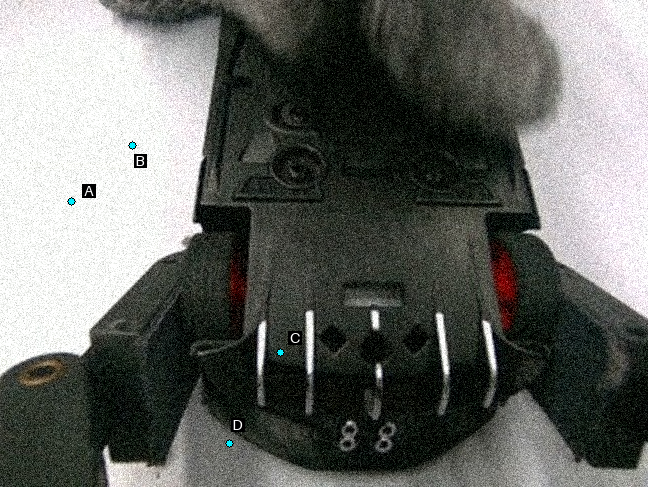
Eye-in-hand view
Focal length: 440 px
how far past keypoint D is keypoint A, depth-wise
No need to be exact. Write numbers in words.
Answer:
four centimetres
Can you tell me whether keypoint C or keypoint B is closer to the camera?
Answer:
keypoint C
